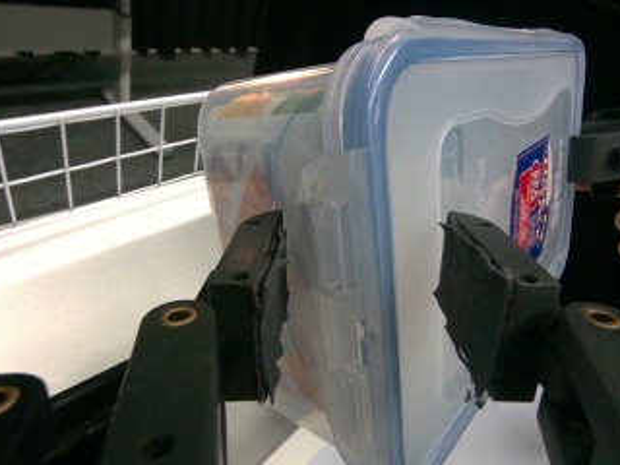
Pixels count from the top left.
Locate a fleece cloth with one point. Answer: fleece cloth not found
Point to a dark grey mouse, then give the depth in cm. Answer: not in view
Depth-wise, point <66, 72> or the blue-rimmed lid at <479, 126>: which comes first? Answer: the blue-rimmed lid at <479, 126>
